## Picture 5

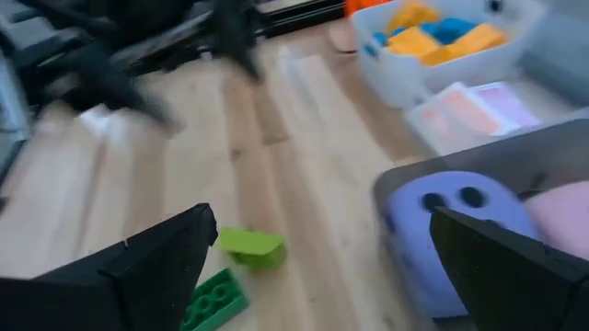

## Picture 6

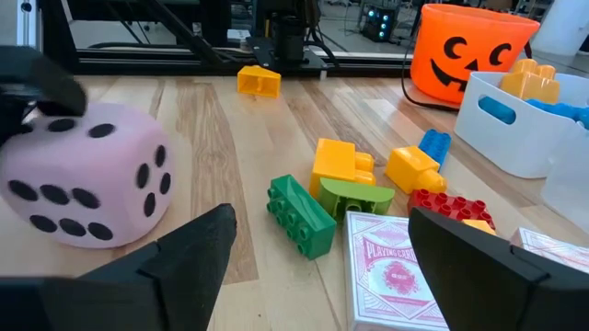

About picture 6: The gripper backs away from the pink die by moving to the right.
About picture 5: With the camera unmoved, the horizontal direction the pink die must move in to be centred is left.
